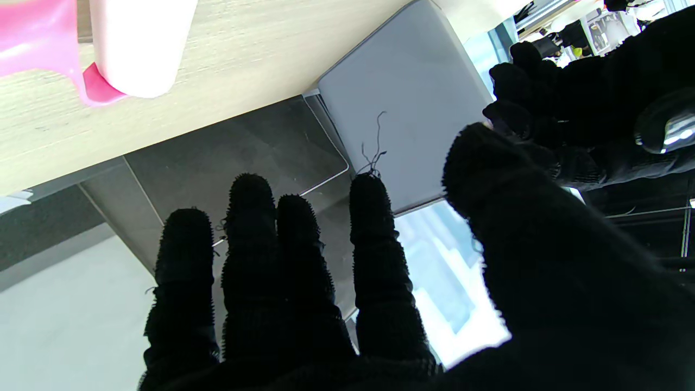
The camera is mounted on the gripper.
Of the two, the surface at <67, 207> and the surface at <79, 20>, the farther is the surface at <67, 207>.
